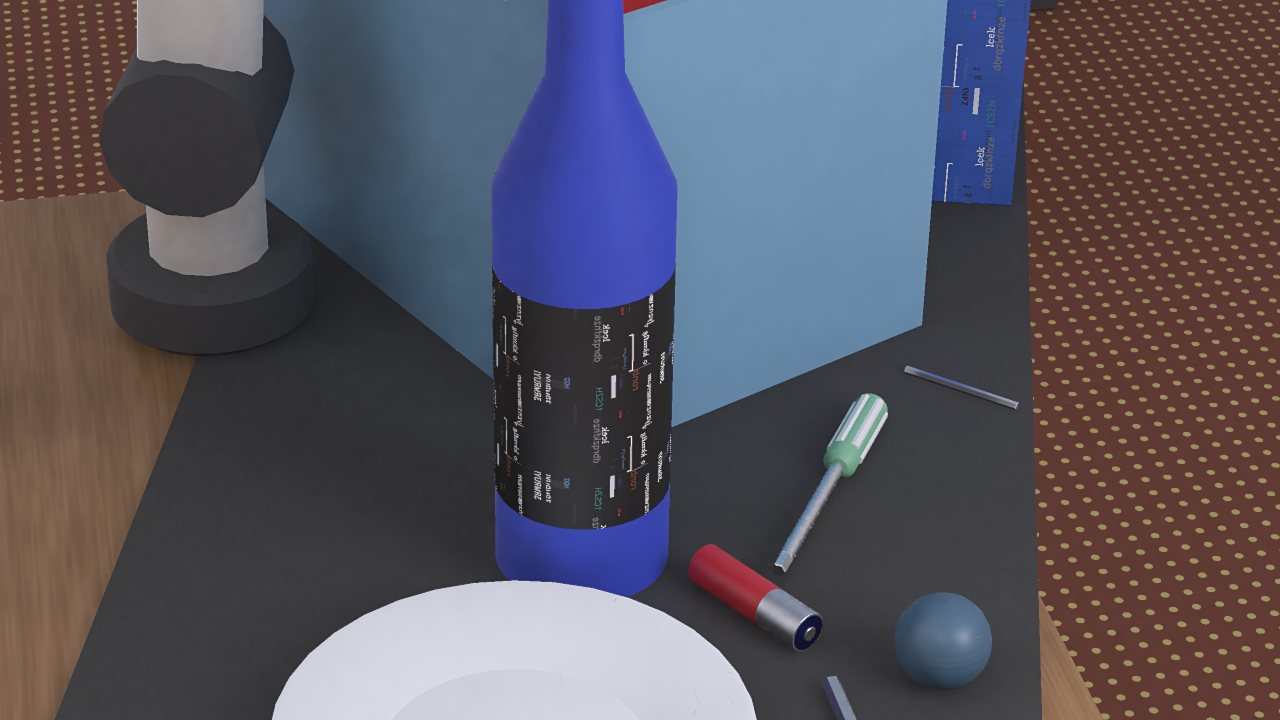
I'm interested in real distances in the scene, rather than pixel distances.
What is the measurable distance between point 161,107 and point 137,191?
48 millimetres

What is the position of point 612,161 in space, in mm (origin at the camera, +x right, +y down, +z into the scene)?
(-11, -79, 1212)

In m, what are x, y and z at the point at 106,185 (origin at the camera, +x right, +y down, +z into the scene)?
(-0.562, -0.184, 3.220)

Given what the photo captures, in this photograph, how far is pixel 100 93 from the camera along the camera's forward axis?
339.1 centimetres

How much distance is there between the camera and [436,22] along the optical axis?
1.396 m

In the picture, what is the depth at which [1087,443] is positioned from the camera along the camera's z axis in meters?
2.847

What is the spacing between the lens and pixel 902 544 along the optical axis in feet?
4.447

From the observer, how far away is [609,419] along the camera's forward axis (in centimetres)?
126.5

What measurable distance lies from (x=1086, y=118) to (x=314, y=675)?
88.91 inches

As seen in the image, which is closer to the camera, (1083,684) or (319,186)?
(1083,684)

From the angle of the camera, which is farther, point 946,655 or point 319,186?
point 319,186

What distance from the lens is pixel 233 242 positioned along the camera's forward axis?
1.465 m

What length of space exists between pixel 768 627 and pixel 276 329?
1.060 feet

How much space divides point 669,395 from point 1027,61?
89.41 inches

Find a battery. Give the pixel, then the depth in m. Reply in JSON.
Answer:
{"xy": [755, 597], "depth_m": 1.295}

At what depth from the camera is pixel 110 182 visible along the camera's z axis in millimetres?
3226

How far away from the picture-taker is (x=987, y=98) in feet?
5.166

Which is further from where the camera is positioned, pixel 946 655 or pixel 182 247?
pixel 182 247
